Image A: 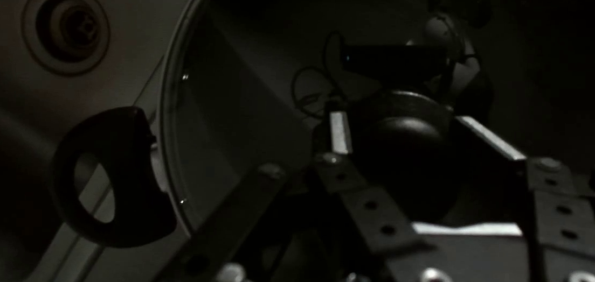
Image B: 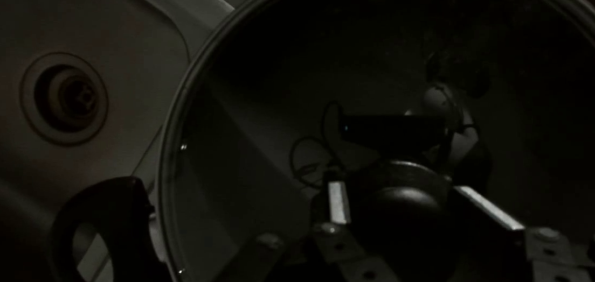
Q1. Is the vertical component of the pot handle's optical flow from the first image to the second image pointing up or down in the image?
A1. down

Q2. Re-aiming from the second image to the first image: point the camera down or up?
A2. down

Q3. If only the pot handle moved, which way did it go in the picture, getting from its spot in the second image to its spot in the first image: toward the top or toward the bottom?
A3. toward the top

